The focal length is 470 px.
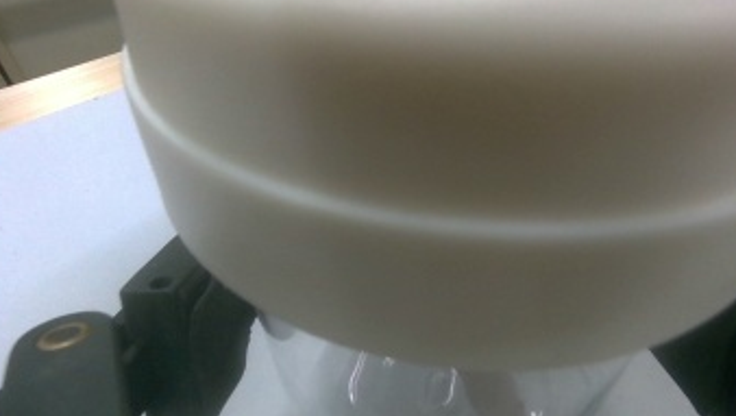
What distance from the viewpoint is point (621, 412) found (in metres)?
0.121

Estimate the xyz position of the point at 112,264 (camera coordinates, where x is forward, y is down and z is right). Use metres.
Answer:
(0.170, 0.020, -0.089)

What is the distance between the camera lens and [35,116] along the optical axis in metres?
0.289

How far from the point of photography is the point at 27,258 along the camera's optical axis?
17.4 centimetres

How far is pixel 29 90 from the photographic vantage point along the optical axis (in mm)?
311

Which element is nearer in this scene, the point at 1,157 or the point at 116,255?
the point at 116,255

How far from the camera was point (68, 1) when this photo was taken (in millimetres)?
1182

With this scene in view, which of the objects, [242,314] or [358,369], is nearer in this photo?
[242,314]

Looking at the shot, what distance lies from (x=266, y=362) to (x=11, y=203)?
5.67 inches

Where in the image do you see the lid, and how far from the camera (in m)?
(477,147), 0.040 m

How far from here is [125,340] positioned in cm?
6.8

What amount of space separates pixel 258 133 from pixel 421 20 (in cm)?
1.8

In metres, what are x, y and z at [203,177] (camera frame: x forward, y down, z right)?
(0.051, -0.003, -0.017)

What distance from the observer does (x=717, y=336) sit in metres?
0.071

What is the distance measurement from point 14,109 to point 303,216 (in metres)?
0.329

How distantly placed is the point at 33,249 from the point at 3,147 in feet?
0.263

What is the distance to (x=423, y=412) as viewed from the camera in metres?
0.103

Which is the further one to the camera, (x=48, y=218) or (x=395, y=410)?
(x=48, y=218)
